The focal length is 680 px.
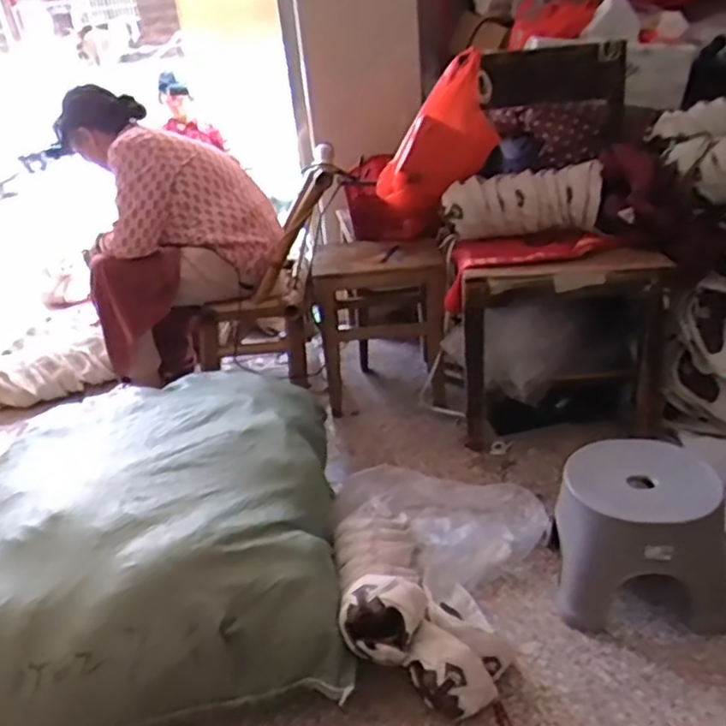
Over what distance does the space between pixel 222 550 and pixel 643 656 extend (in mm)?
699

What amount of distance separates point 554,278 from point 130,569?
1.06 m

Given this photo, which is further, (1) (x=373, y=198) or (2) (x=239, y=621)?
(1) (x=373, y=198)

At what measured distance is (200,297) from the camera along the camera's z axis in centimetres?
183.7

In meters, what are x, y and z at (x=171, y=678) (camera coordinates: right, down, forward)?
(-0.266, 0.438, 0.945)

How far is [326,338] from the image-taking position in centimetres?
191.8

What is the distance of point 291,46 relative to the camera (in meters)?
2.32

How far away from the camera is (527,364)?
1597mm

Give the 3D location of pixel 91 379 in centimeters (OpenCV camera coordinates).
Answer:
(-82.9, 5.1, 207.3)

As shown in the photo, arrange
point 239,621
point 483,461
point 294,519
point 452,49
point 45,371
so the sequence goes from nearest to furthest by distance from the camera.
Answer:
1. point 239,621
2. point 294,519
3. point 483,461
4. point 45,371
5. point 452,49

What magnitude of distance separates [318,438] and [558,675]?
62.9cm

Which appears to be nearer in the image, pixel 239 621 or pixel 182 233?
pixel 239 621

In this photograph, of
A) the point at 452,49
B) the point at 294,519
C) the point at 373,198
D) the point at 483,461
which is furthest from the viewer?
the point at 452,49

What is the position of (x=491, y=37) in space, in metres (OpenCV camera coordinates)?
(0.426, -1.078, 2.250)

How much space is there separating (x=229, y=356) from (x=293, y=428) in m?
0.70

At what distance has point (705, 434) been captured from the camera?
1.52 m

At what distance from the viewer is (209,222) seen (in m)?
1.86

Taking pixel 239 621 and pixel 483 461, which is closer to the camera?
pixel 239 621

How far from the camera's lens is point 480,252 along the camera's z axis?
1655 millimetres

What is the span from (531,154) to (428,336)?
612mm

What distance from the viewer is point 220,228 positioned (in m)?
1.87

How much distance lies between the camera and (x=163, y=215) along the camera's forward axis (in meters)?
1.82

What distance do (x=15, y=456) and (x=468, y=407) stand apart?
1.03 m
